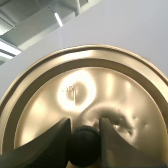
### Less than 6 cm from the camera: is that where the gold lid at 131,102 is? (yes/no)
No

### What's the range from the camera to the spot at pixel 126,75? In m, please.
Close to 0.138 m.

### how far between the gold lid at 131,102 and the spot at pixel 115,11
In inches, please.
Straight line: 7.7 in.

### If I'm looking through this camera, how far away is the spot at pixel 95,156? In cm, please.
10.8 cm or so.

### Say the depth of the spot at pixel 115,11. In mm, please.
It's about 267 mm away.

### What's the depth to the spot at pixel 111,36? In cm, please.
Maybe 25.7 cm.

